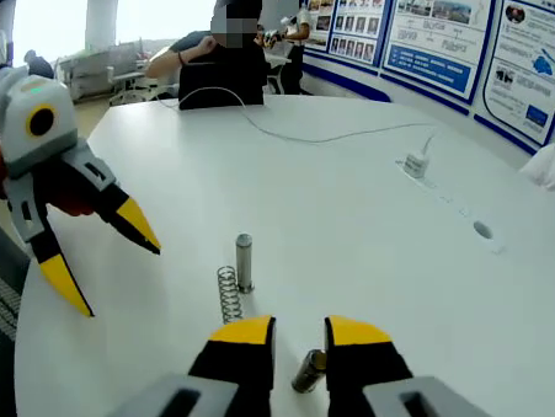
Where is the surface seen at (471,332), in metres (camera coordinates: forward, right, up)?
(0.178, 0.185, -0.126)

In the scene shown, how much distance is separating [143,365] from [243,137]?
415mm

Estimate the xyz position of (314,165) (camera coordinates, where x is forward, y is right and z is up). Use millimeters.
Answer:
(409, 59, 69)

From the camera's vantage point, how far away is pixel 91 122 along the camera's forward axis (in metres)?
2.613

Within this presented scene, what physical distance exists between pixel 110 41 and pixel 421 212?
4.788 m

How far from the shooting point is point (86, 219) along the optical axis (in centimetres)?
25.3

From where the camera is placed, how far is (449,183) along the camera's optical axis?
1.393ft

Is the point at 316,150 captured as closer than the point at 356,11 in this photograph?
Yes

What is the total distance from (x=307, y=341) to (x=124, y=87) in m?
4.305

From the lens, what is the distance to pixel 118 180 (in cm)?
32.6

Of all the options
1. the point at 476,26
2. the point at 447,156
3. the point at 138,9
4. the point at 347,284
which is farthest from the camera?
the point at 138,9

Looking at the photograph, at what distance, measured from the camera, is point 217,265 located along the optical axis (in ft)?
0.768

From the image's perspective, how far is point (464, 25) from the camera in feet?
4.352

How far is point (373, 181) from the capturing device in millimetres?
390

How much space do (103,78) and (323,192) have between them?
464.4 cm

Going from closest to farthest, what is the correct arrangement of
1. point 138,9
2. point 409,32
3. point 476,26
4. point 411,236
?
point 411,236
point 476,26
point 409,32
point 138,9

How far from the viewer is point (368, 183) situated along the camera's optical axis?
38.3 cm

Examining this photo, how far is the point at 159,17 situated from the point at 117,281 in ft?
15.046

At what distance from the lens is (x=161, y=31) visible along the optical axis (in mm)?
3211

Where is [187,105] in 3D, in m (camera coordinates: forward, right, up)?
(0.591, -0.232, 0.257)

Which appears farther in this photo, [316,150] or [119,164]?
[316,150]

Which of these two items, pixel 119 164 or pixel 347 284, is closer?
pixel 347 284

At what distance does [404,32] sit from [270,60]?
4.752 feet
